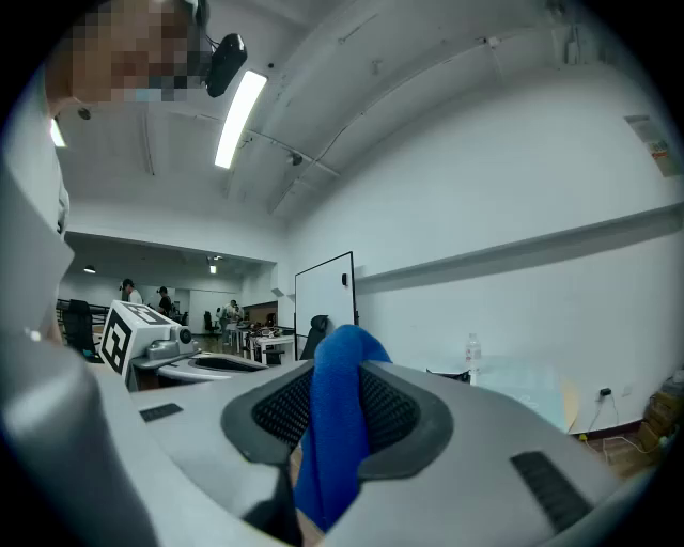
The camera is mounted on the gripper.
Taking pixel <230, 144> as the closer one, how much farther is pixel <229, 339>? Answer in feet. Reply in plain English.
From the camera, pixel <229, 339> is more distant than pixel <230, 144> by 9.3 ft.
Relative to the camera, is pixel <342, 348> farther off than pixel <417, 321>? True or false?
False.
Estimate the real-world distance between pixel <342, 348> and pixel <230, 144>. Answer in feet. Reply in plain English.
A straight line from pixel <342, 348> to pixel <230, 144> would be 7.1 ft long.
